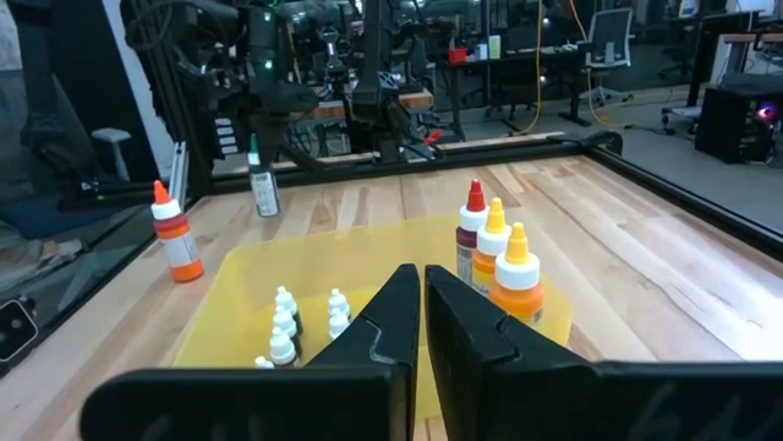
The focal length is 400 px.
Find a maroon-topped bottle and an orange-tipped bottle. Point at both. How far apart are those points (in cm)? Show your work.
Maroon-topped bottle: at (474, 210), depth ≈ 31.2 cm
Orange-tipped bottle: at (515, 292), depth ≈ 24.5 cm
Offset across the image ≈ 5.3 cm
Depth offset = 31.2 - 24.5 = 6.7 cm
Total distance = √(offset across the image² + depth offset²) = √(5.3² + 6.7²) = 8.5 cm
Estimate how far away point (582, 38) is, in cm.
417.7
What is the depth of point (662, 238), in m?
0.45
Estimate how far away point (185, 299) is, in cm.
43.2
